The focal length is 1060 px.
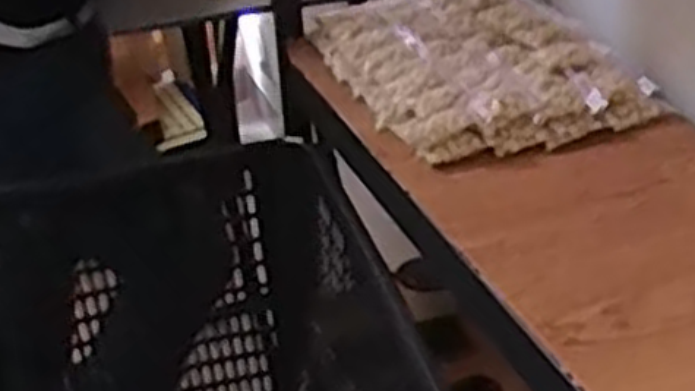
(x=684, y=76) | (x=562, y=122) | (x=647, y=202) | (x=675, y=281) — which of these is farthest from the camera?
(x=684, y=76)

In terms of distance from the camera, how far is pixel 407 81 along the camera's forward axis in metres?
1.042

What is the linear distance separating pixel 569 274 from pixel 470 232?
0.097 m

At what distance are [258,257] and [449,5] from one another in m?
0.367

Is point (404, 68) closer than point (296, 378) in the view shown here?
Yes

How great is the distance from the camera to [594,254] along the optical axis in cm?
82.8

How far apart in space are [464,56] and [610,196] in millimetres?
266

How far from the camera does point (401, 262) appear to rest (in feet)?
4.675

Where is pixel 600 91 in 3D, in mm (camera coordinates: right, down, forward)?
(246, -102, 1012)

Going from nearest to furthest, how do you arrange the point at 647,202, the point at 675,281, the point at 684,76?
the point at 675,281 < the point at 647,202 < the point at 684,76

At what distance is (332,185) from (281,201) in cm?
6.2

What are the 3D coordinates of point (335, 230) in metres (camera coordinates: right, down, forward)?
(-0.013, 0.040, 1.194)

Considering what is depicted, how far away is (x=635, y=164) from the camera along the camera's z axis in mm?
950

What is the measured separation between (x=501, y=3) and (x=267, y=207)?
1.154ft

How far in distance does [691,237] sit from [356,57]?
435 millimetres

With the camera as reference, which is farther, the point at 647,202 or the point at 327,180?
the point at 327,180

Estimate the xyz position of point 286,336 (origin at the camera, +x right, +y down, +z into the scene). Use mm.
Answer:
(-71, 165, 1252)

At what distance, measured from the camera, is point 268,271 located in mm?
1244

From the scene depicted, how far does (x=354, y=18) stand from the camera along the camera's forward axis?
116.6 centimetres

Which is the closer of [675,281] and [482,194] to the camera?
[675,281]

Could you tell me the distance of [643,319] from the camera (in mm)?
755

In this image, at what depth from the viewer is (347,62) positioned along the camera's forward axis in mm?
1138

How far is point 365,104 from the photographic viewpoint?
3.553ft
